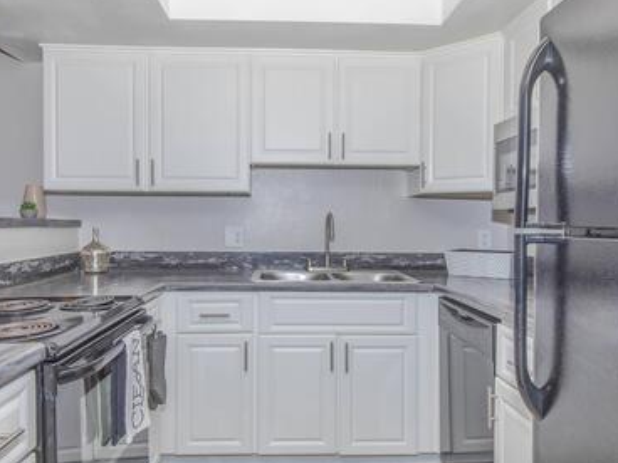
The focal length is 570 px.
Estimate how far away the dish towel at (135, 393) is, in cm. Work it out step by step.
Opposite edges: (137, 328), (138, 434)
Physical size ≈ 33.0 cm
Size in pixels = √((138 − 137)² + (434 − 328)²) = 106 px
Depth = focal length × physical size ÷ size in pixels = 570 × 33.0 ÷ 106 = 177.5 cm
